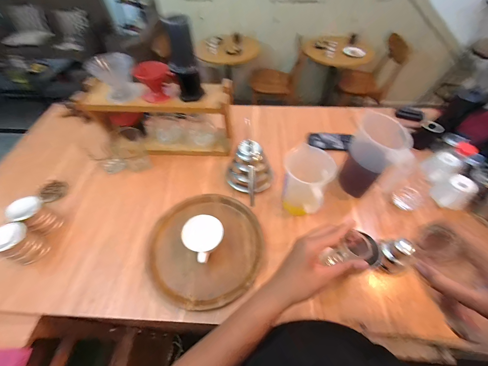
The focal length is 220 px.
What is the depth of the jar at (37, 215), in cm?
56.4
